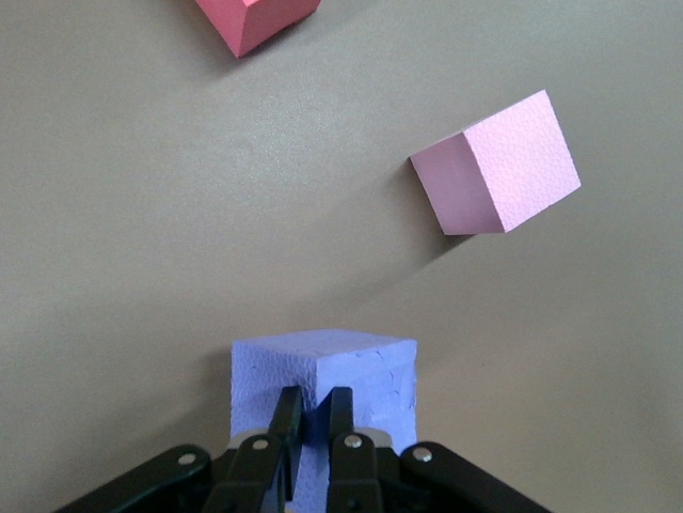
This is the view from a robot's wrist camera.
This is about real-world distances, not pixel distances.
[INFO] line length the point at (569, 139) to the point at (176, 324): 301 mm
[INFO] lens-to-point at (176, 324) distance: 230 mm
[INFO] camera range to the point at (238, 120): 235 mm
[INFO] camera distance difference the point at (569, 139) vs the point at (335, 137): 54 mm
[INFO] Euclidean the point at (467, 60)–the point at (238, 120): 160 mm
